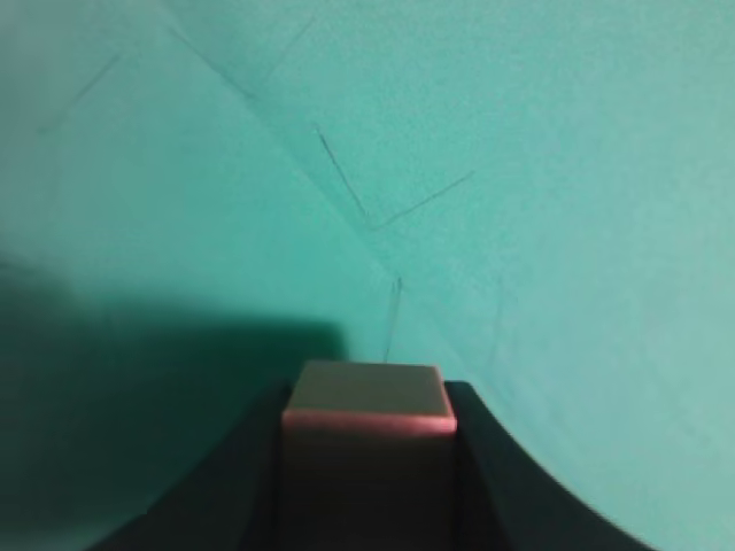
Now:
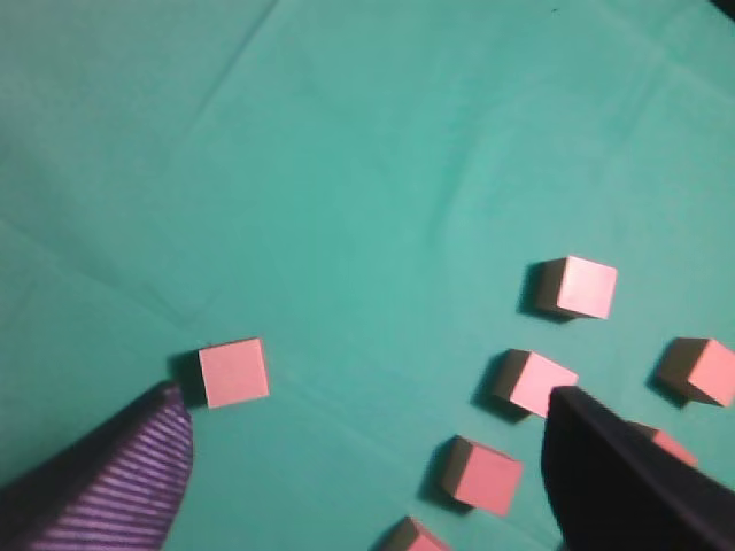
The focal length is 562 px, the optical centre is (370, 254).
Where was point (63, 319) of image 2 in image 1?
[165, 154]
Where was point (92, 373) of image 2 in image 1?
[190, 268]
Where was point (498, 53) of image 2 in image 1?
out of view
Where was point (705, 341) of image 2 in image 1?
out of view
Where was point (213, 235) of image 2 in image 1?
[478, 79]
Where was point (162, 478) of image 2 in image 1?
on the gripper
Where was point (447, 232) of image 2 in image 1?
out of view
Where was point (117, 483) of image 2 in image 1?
on the gripper
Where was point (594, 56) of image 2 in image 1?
out of view
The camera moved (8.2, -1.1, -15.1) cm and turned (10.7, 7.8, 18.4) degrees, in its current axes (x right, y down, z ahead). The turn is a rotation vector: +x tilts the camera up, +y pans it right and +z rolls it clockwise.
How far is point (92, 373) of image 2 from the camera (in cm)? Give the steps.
Match in image 1: (190, 268)
Lens distortion: small
Without the rotation = (190, 268) rotated by (-10.7, -7.8, -18.4) degrees = (128, 452)
Shift in y = 452 - 373 = 79 px
Pixels from centre = 452 - 254 = 198 px
Depth = (focal length * move down - pixels from centre * move ahead) / shift = (562 * (-1.1) - 198 * (-15.1)) / 79 = (-618.2 - (-2989.8)) / 79 = 2371.6 / 79 = 30.0 cm
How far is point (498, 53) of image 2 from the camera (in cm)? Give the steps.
Match in image 1: out of view, so can't triangulate
Depth ~ 35.6 cm
